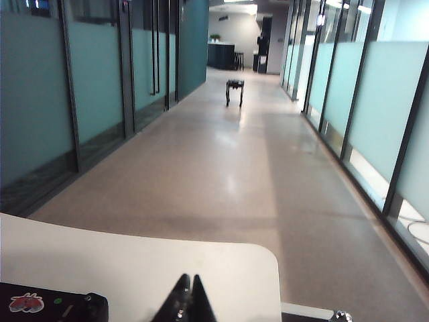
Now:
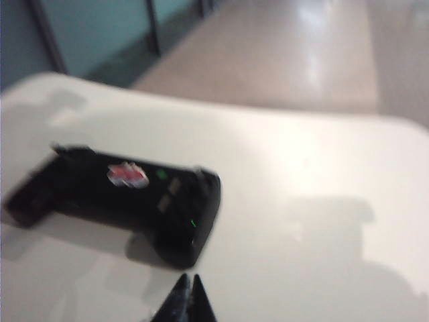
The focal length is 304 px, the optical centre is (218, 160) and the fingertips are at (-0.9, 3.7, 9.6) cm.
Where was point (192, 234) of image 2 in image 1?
out of view
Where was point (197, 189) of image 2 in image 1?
[86, 313]
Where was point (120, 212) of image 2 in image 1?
out of view
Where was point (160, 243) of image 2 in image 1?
out of view
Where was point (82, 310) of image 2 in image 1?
out of view
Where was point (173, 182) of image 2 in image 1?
[68, 309]
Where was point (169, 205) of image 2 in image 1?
out of view
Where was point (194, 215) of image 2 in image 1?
out of view
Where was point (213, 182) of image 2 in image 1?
[101, 306]
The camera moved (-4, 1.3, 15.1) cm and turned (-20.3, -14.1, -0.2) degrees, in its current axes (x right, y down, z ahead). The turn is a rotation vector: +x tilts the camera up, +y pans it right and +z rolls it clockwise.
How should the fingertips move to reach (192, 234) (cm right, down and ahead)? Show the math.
In image 1: out of view, so can't triangulate
Depth ≈ 27.2 cm
Right of the camera = (x − centre x) × depth ÷ focal length = (192 − 218) × 27.2 ÷ 304 = -2.3 cm
Down from the camera = (y − centre y) × depth ÷ focal length = (234 − 160) × 27.2 ÷ 304 = 6.6 cm
Offset = (right, down, depth) − fingertips = (-2.3, 6.6, 27.2) − (-0.9, 3.7, 9.6) = (-1.4, 2.9, 17.6) cm
Between the fingers? no
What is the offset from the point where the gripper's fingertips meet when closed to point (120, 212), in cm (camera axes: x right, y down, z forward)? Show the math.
In image 1: out of view, so can't triangulate
Depth ≈ 31.2 cm
Right of the camera ≈ -9.9 cm
Down from the camera ≈ 5.3 cm
Offset = (right, down, depth) − fingertips = (-9.9, 5.3, 31.2) − (-0.9, 3.7, 9.6) = (-9.0, 1.6, 21.6) cm
Between the fingers? no
